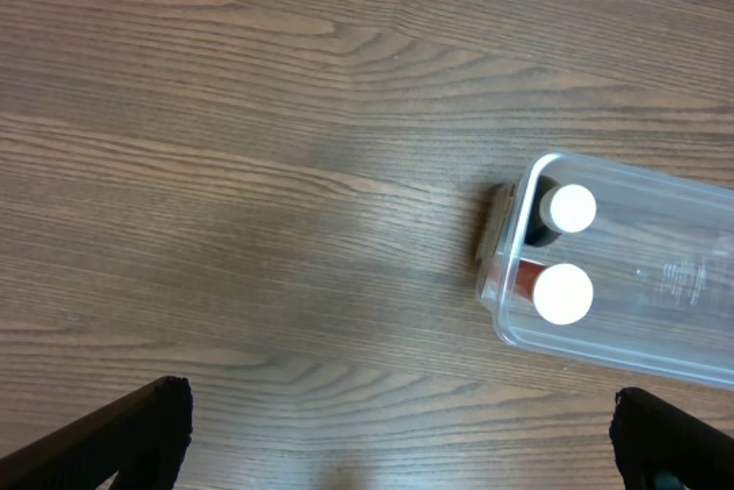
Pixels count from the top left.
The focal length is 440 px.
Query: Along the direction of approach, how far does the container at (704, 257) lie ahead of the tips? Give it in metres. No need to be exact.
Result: 0.29 metres
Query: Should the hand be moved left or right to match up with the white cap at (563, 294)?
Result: right
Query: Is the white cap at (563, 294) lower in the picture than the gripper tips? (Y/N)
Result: N
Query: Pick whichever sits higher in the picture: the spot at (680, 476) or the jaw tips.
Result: the jaw tips
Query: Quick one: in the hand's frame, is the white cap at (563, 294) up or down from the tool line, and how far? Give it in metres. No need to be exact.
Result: 0.06 metres down
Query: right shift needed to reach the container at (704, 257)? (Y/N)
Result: Y
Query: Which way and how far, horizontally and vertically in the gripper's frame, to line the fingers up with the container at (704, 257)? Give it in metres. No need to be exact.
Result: 0.28 metres right / 0.12 metres down
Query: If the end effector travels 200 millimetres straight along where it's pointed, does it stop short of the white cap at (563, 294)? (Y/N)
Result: N
